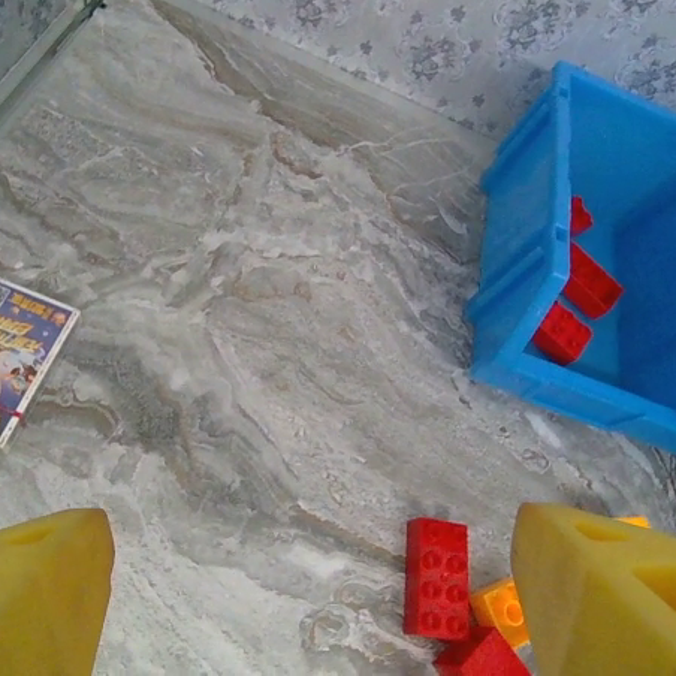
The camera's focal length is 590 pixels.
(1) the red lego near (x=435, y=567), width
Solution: Something like 0.036 m.
